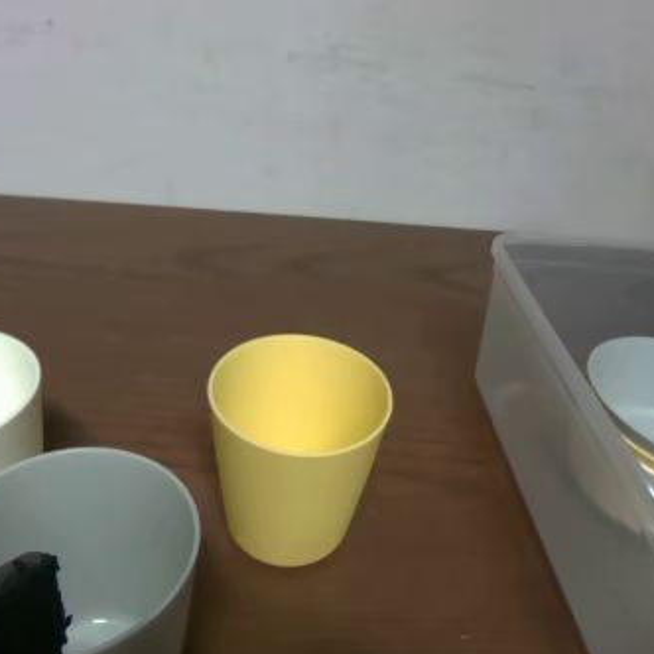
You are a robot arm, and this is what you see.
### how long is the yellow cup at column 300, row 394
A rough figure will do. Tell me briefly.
Maybe 102 mm.

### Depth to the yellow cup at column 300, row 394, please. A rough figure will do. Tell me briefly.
It's about 302 mm away.

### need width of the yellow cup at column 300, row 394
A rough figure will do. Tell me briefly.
Looks like 63 mm.

